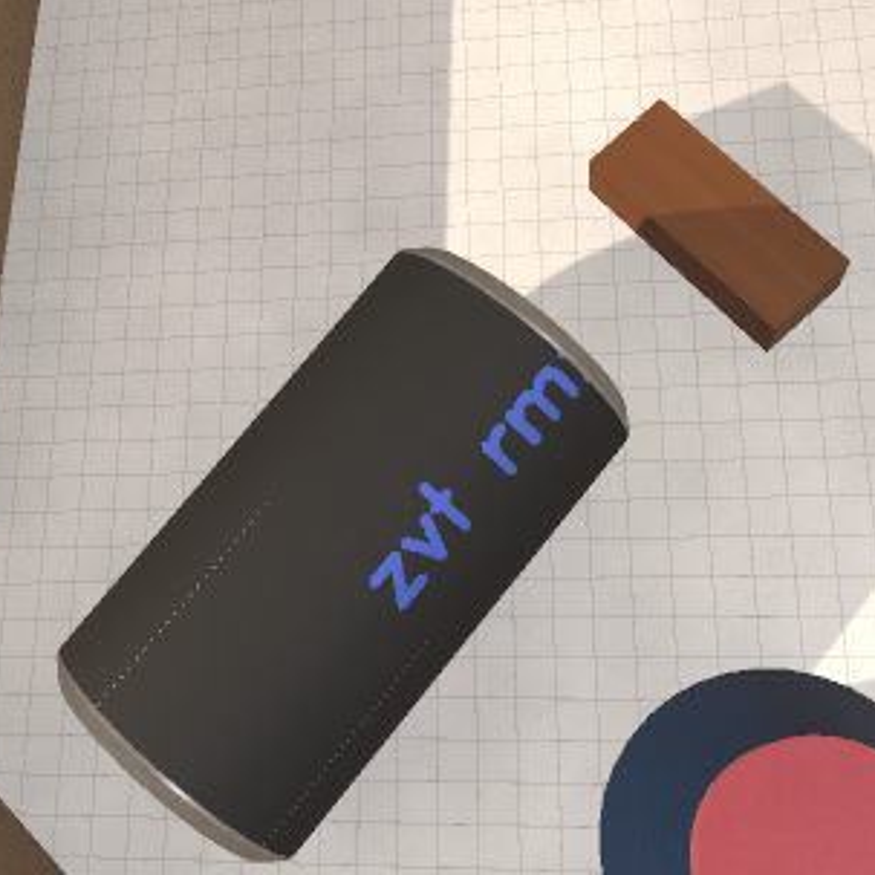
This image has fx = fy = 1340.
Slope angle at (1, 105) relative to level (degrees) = 90°
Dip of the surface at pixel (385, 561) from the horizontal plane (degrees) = 28°
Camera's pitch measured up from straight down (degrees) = 15°
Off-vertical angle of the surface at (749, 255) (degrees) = 90°
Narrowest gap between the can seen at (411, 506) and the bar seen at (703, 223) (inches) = 1.6 in
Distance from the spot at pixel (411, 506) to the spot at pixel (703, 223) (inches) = 4.3 in
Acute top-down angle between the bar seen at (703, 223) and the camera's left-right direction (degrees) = 48°
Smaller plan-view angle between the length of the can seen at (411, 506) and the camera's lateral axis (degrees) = 50°
